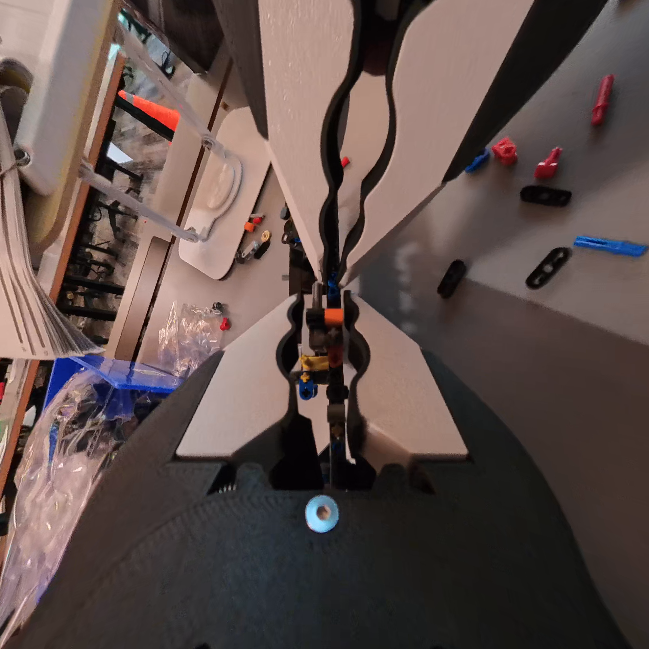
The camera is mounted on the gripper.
distance camera the surface at (x=595, y=481)
(Unit: centimeters)
=> 12.0 cm
closest to cam between the surface at (x=101, y=312) and the surface at (x=14, y=153)?
=> The surface at (x=14, y=153)
Next, the distance between the surface at (x=16, y=170) and the surface at (x=154, y=517). (Unit: centimeters)
=> 27.4 cm
Find the distance between the surface at (x=184, y=37) and the camera. (Unit: centimeters)
=> 44.5 cm
In terms of distance to the camera, which is greater: the surface at (x=16, y=170) or the surface at (x=154, y=517)?
=> The surface at (x=16, y=170)
Report the depth value at the surface at (x=453, y=427). (Unit: centimeters)
=> 6.9 cm
need distance the surface at (x=14, y=153) to the surface at (x=453, y=427)
(Unit: centimeters)
=> 31.9 cm
